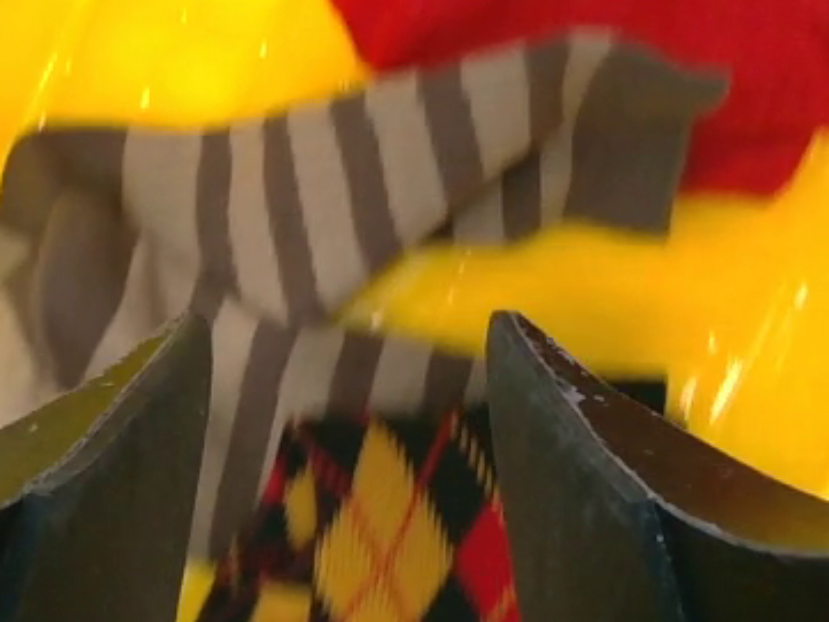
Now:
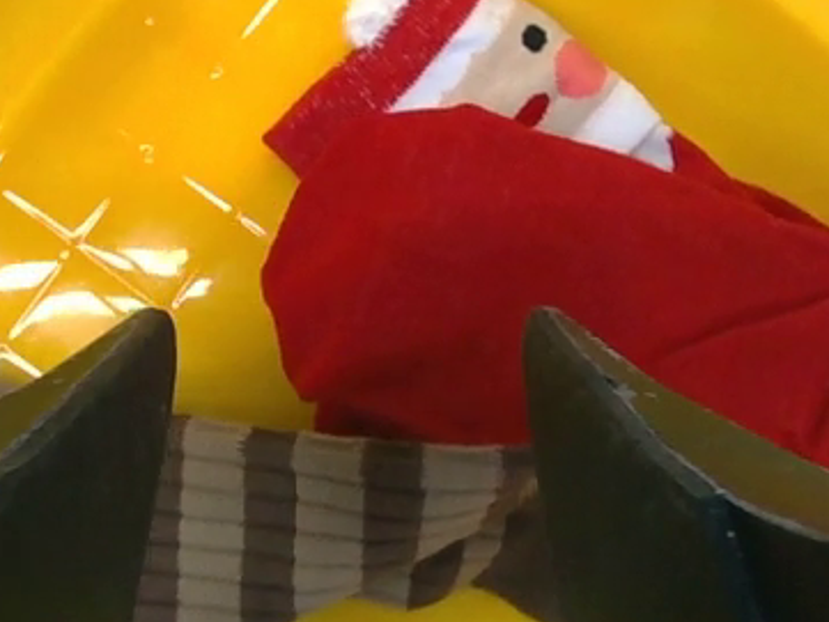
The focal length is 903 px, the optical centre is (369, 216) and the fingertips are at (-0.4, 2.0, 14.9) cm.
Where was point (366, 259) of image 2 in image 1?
out of view
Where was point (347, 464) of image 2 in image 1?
[409, 106]
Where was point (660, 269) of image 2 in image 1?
out of view
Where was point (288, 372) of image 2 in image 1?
[361, 53]
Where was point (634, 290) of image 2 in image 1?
out of view
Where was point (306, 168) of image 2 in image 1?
out of view
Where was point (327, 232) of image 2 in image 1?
out of view
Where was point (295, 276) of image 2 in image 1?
out of view
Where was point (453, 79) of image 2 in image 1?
out of view
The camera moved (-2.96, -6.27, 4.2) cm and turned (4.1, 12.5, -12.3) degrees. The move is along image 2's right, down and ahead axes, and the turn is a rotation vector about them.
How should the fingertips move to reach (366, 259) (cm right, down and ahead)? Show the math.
Match in image 1: out of view, so can't triangulate
Depth ~ 19.4 cm
Right of the camera = (x - centre x) * depth / focal length = (366 - 369) * 19.4 / 903 = -0.1 cm
Down from the camera = (y - centre y) * depth / focal length = (259 - 216) * 19.4 / 903 = 0.9 cm
Offset = (right, down, depth) - fingertips = (-0.1, 0.9, 19.4) - (-0.4, 2.0, 14.9) = (0.3, -1.1, 4.5) cm
Between the fingers? no
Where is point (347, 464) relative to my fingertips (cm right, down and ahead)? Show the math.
Match in image 1: (409, 106)
Lens distortion: small
Without the rotation = (409, 106) rotated by (-4.1, -12.5, 12.3) degrees = (228, 160)
Disparity in y = 160 - 464 = -304 px
Pixels from centre = 160 - 216 = -56 px
Depth = (focal length * move down - pixels from centre * move ahead) / disparity = (903 * (-6.27) - (-56) * 4.2) / (-304) = (-5661.81 - (-235.2)) / (-304) = -5426.61 / (-304) = 17.9 cm
Right of the camera = (x - centre x) * depth / focal length = (347 - 369) * 17.9 / 903 = -0.4 cm
Down from the camera = (y - centre y) * depth / focal length = (464 - 216) * 17.9 / 903 = 4.9 cm
Offset = (right, down, depth) - fingertips = (-0.4, 4.9, 17.9) - (-0.4, 2.0, 14.9) = (0.0, 2.9, 3.0) cm
Between the fingers? no
